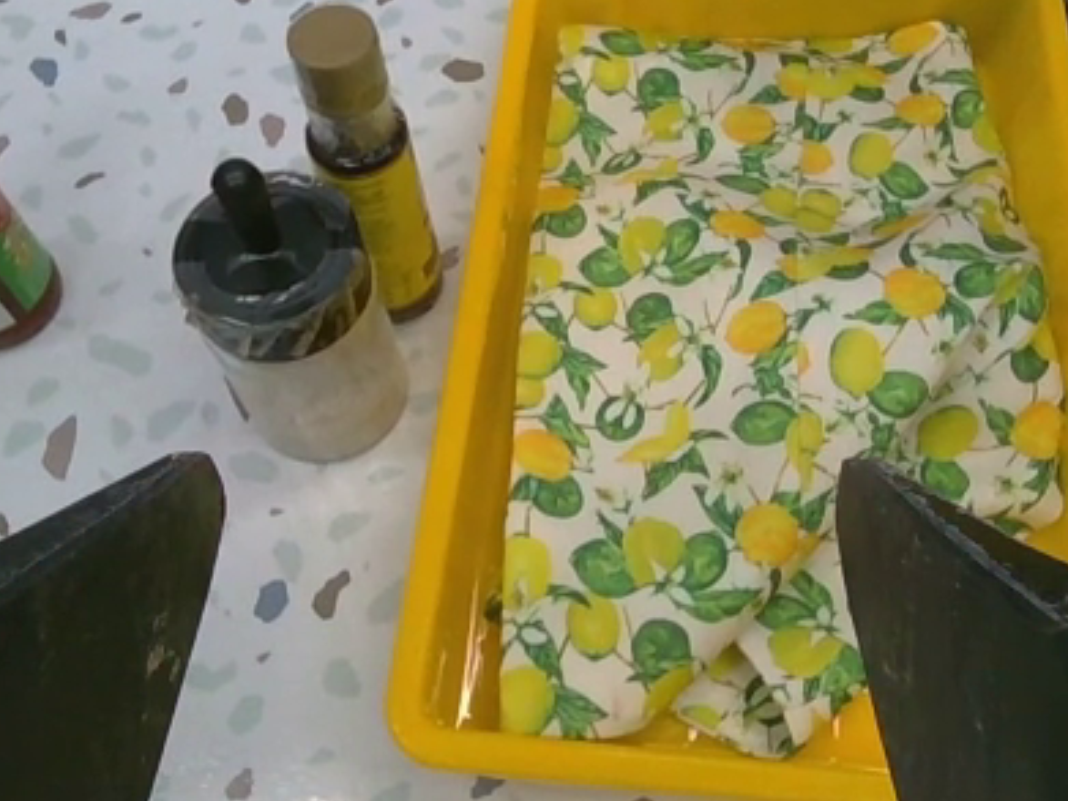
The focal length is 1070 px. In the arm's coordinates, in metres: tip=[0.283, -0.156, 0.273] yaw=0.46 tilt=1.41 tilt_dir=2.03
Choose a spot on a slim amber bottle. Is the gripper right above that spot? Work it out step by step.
Slim amber bottle: pixel (359, 132)
Spot straight below the gripper: (557, 748)
Error right in the picture: about -0.067 m
Error up in the picture: about 0.184 m
Picture right, in the arm's axes = (cos(yaw), sin(yaw)) = (cos(0.46), sin(0.46)) = (0.896, 0.444)
Picture up, in the arm's axes = (-sin(yaw), cos(yaw)) = (-0.444, 0.896)
Move = error right * picture right + error up * picture up = -0.067 * (0.896, 0.444) + 0.184 * (-0.444, 0.896) = (-0.142, 0.135) m
Target = tip + move = (0.283, -0.156) + (-0.142, 0.135) = (0.141, -0.021) m
Length of the move = sqrt((-0.142)^2 + 0.135^2) = 0.196 m
Lined up (within 0.02 m)? 0.196 >= 0.02, so no
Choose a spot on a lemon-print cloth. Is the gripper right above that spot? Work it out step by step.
Lemon-print cloth: pixel (782, 277)
Spot straight below the gripper: (557, 748)
Error right in the picture: about 0.083 m
Error up in the picture: about 0.166 m
Picture right, in the arm's axes = (cos(yaw), sin(yaw)) = (cos(0.46), sin(0.46)) = (0.896, 0.444)
Picture up, in the arm's axes = (-sin(yaw), cos(yaw)) = (-0.444, 0.896)
Move = error right * picture right + error up * picture up = 0.083 * (0.896, 0.444) + 0.166 * (-0.444, 0.896) = (0.001, 0.186) m
Target = tip + move = (0.283, -0.156) + (0.001, 0.186) = (0.284, 0.030) m
Length of the move = sqrt(0.001^2 + 0.186^2) = 0.186 m
Lined up (within 0.02 m)? 0.186 >= 0.02, so no
